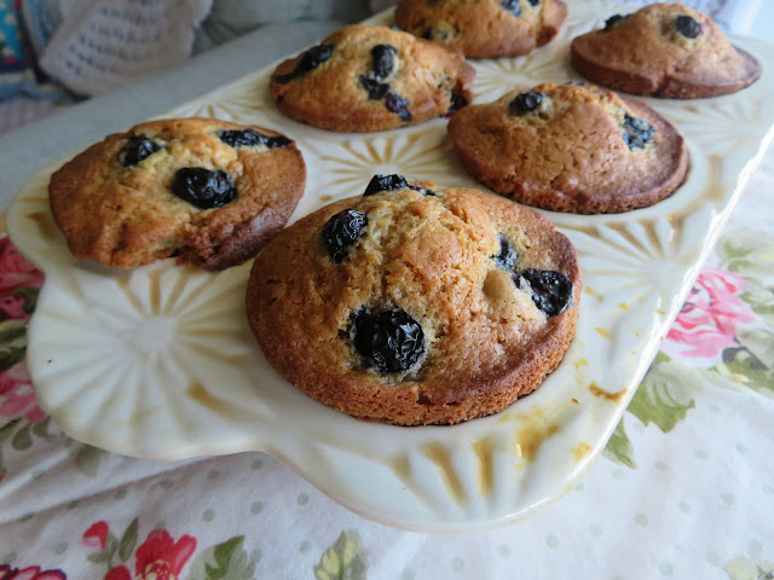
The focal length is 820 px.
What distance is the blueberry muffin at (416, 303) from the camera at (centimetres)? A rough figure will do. ~18 cm
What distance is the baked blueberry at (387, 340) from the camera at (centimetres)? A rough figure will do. ~17 cm
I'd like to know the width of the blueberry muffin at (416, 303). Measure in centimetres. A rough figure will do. ~7 cm
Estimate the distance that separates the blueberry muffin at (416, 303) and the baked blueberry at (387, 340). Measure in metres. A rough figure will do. ~0.01 m
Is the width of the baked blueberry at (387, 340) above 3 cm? no
